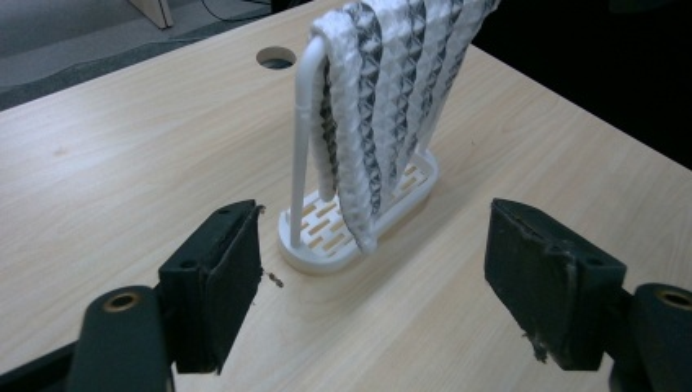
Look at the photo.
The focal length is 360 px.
Q: How far is the spot at pixel (261,162) from where the picture was taken?
A: The spot at pixel (261,162) sits about 34.2cm away.
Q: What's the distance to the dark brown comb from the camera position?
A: This photo doesn't show any dark brown comb.
Q: What is the distance between the spot at pixel (333,75) and the white plastic rack at (327,237), measured point to point?
A: That's roughly 17.0cm.
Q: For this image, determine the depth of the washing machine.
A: I can't tell, because I don't see any washing machine.
Q: Estimate the camera's range to the spot at pixel (317,200).
A: About 30.9cm from the camera.
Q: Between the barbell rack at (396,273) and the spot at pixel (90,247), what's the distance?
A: I don't see the barbell rack anywhere in the frame.
